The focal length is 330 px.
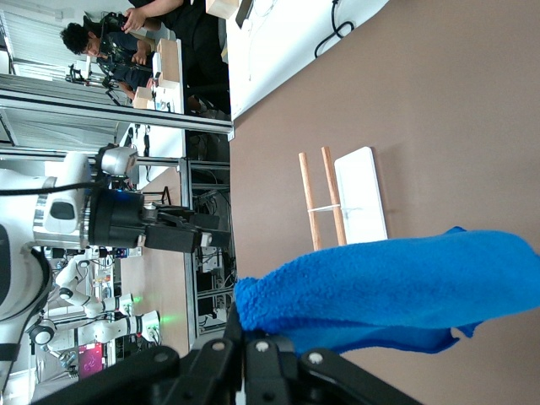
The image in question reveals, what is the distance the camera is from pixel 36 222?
1.158ft

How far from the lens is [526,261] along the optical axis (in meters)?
0.17

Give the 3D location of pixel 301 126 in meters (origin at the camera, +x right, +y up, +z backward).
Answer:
(0.081, 0.211, -0.898)

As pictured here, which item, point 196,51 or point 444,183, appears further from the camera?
point 196,51

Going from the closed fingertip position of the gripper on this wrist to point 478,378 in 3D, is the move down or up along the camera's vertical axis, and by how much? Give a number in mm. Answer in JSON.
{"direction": "down", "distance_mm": 219}

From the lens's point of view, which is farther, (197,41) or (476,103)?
(197,41)

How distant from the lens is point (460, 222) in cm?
54.0

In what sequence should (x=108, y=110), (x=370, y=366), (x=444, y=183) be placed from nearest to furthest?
(x=444, y=183) → (x=370, y=366) → (x=108, y=110)

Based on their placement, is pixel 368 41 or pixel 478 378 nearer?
pixel 478 378

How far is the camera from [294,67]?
0.93 metres

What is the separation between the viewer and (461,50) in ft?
1.76

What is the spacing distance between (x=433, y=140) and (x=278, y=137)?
1.653 ft

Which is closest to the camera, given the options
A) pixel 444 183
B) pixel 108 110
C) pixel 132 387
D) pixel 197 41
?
pixel 132 387

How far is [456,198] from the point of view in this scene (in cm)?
54.5

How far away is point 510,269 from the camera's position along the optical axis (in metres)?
0.17

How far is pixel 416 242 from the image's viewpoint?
17.3cm

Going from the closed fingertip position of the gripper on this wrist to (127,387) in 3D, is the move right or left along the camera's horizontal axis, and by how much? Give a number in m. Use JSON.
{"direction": "left", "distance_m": 0.032}

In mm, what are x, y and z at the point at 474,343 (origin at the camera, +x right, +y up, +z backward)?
(327, -226, -522)

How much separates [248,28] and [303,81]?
420 millimetres

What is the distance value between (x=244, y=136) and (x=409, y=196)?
707mm

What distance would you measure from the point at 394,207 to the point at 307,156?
30.4cm

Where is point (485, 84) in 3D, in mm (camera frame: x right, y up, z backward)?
(334, 186, -505)

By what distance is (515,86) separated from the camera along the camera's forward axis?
1.547 ft

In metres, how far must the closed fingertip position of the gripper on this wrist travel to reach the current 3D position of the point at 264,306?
0.03

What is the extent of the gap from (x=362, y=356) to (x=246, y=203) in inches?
24.87

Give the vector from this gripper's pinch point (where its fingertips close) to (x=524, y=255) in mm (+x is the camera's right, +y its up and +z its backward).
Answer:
(144, 33, -7)

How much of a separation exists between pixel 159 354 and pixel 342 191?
0.69 meters
